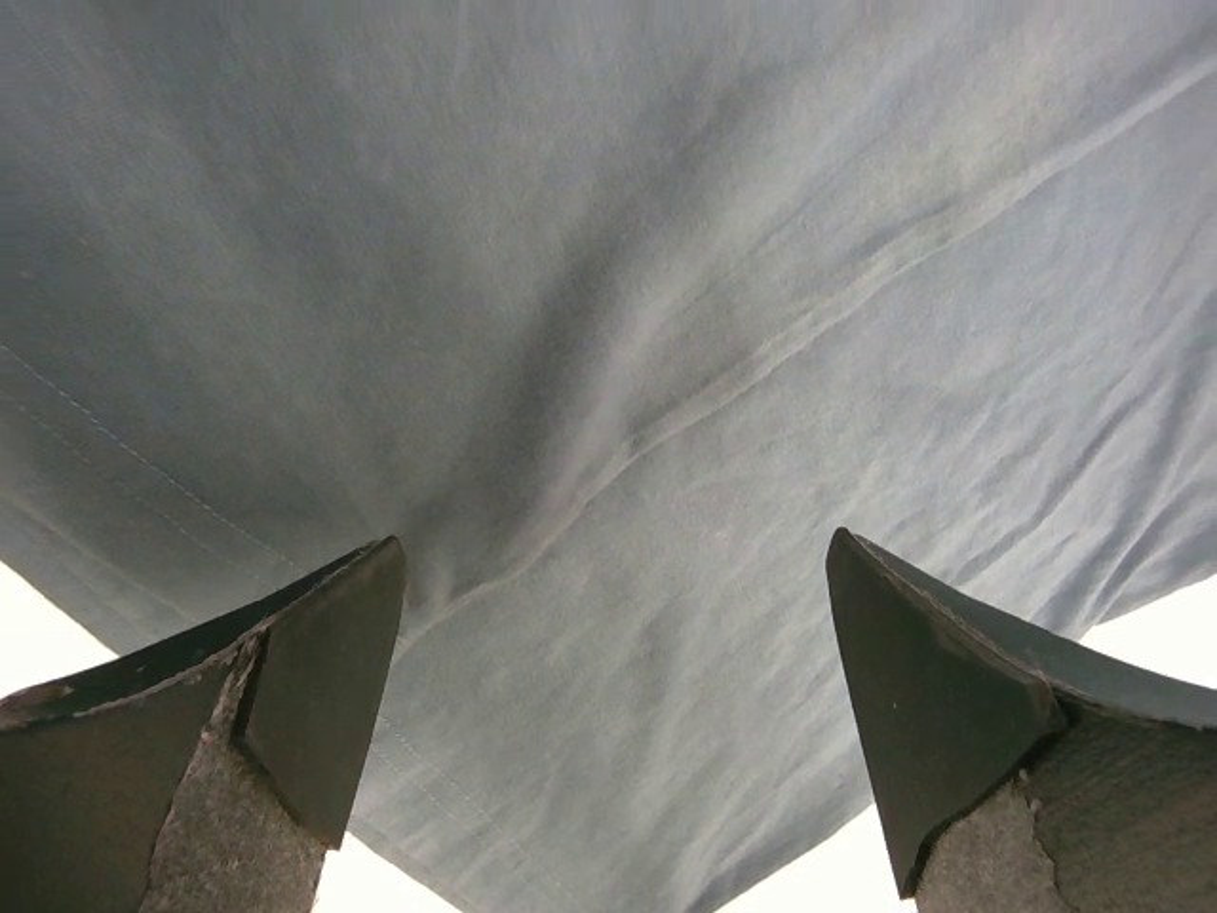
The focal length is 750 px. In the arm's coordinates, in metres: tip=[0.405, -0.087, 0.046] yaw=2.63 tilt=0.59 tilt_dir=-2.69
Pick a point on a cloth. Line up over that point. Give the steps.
Cloth: at (628, 419)
Where the gripper would land: (560, 483)
Error right in the picture ≈ 0.017 m
Error up in the picture ≈ 0.014 m
Picture right, in the arm's axes = (cos(yaw), sin(yaw)) = (cos(2.63), sin(2.63)) = (-0.872, 0.490)
Picture up, in the arm's axes = (-sin(yaw), cos(yaw)) = (-0.490, -0.872)
Move = error right × picture right + error up × picture up = 0.017 × (-0.872, 0.490) + 0.014 × (-0.490, -0.872) = (-0.022, -0.004) m
Goal = tip + move = (0.405, -0.087) + (-0.022, -0.004) = (0.383, -0.091) m
Length of the move = √((-0.022)² + (-0.004)²) = 0.022 m
Lined up to begin with (within 0.02 m)? 0.022 ≥ 0.02, so no
